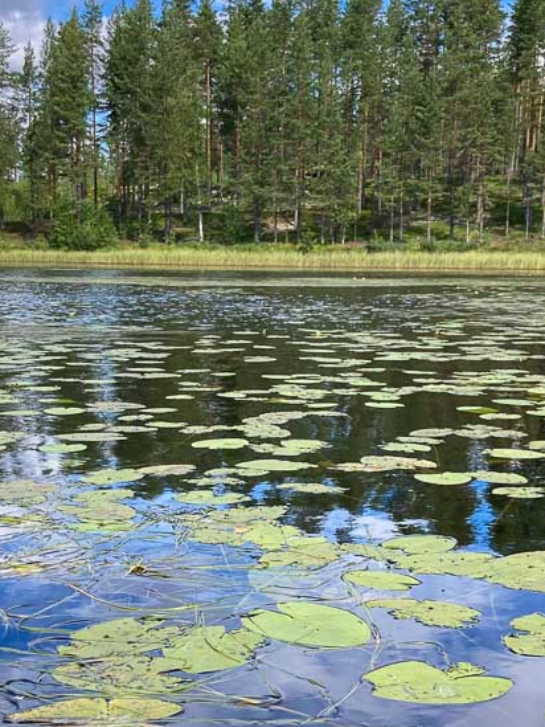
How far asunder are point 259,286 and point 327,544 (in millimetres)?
19238

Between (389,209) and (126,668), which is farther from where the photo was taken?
(389,209)

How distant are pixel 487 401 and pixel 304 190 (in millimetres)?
40787

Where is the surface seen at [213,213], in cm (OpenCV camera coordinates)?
(-382, -968, 4995)

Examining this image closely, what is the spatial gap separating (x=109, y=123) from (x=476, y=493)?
4999 centimetres

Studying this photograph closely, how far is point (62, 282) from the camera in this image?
23.1 m

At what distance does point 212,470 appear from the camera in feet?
14.3

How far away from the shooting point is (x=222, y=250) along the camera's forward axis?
4094cm

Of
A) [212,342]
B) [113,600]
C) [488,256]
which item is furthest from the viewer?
[488,256]

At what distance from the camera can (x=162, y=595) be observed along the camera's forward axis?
2676 mm

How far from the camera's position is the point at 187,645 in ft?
7.54

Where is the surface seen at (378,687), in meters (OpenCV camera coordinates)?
(0.28, 0.86, 2.09)

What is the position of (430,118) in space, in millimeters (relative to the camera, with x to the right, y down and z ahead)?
(8942, -13880, 44187)

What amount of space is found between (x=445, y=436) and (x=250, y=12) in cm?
5515

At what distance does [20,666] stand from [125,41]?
50.6m

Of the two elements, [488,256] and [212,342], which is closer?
[212,342]

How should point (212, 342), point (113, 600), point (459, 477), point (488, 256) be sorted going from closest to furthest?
point (113, 600), point (459, 477), point (212, 342), point (488, 256)

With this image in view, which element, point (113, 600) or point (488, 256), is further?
point (488, 256)

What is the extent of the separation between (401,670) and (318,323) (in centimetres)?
1045

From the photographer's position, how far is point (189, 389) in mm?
6834

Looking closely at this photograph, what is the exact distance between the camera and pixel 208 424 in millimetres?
5472

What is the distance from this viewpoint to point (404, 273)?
31.5m

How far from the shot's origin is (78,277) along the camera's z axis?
85.9 ft
